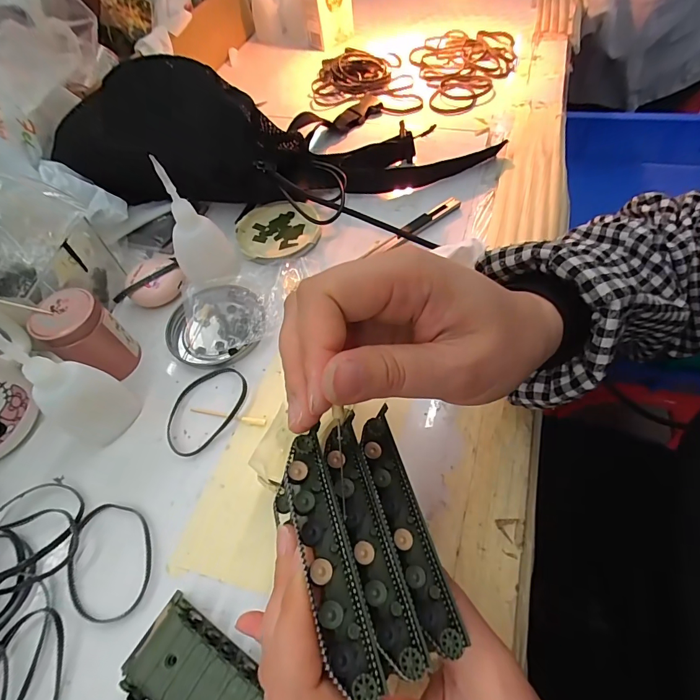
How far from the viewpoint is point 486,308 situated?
0.157 metres

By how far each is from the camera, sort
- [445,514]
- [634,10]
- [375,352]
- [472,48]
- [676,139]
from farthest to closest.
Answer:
[634,10] → [676,139] → [472,48] → [445,514] → [375,352]

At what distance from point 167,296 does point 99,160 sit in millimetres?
160

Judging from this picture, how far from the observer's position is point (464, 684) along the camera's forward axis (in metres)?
0.143

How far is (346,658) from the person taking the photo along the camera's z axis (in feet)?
0.422

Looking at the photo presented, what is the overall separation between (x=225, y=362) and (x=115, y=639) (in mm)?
179

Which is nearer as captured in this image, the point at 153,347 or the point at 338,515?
the point at 338,515

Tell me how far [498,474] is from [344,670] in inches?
6.25

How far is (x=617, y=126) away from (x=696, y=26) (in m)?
0.383

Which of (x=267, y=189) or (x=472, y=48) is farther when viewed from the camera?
(x=472, y=48)

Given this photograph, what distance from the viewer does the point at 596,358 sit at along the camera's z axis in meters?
0.197

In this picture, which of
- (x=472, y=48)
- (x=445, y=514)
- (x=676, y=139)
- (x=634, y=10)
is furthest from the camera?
(x=634, y=10)

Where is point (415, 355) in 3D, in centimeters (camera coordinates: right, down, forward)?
(2.4, 0.2, 14.9)

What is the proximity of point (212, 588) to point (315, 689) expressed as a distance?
13.5 cm

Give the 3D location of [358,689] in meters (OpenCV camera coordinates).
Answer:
(0.003, 0.104, 0.123)

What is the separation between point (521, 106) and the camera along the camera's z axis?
47.5cm

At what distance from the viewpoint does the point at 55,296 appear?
0.283 meters

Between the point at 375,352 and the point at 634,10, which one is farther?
the point at 634,10

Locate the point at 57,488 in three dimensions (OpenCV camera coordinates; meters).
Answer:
(-0.197, 0.093, 0.271)

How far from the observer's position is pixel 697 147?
0.603 metres

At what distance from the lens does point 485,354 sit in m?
0.155

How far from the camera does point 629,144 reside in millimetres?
613

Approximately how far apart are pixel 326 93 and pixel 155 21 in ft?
0.732
